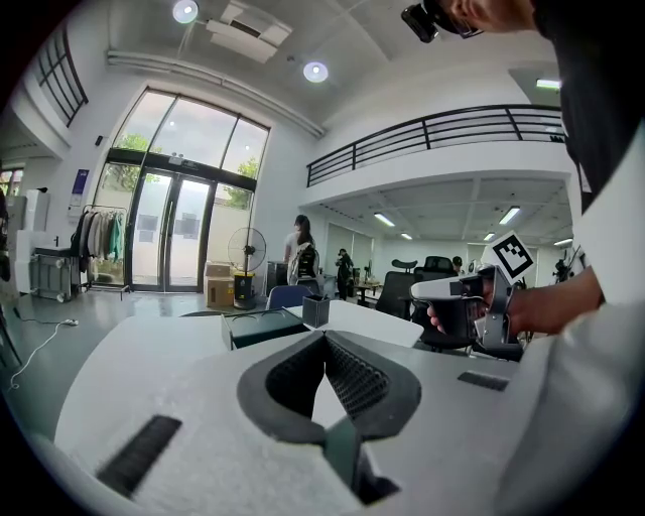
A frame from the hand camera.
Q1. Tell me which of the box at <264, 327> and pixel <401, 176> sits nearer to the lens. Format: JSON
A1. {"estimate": "box at <264, 327>"}

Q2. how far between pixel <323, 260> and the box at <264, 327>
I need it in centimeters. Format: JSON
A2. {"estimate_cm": 460.0}

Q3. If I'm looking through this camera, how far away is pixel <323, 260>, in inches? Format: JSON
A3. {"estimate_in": 197.9}

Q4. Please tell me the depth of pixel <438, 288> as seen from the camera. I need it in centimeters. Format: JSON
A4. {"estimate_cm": 19.0}

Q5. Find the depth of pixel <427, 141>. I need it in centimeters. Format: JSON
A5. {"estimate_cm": 191.7}

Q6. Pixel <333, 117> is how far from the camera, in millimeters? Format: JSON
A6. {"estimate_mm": 3637}

